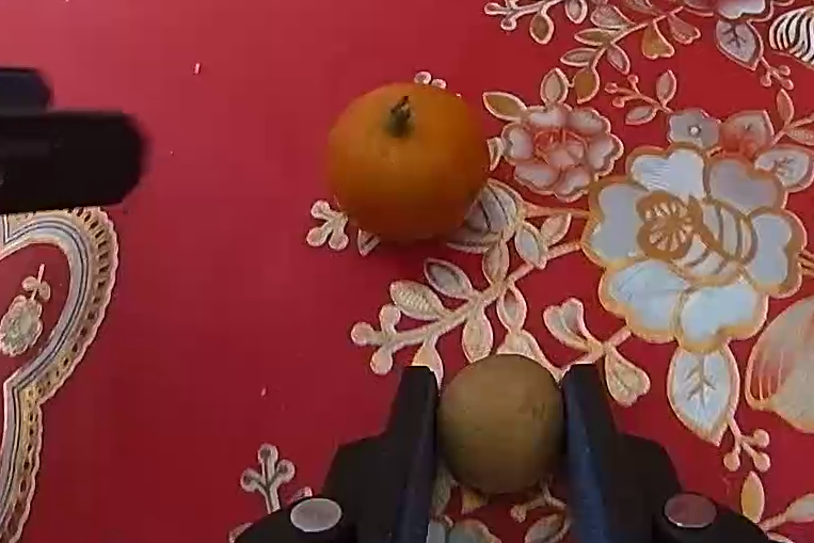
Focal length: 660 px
Is the width of the small orange at (407, 150) above 0.08m? Write 1 for yes and 0 for no.
0

How far from the rough tan fruit at (501, 410) is the small orange at (407, 150)? Roughly is fine.
approximately 0.05m

Who's closer to the camera, the rough tan fruit at (501, 410) or the small orange at (407, 150)?
the rough tan fruit

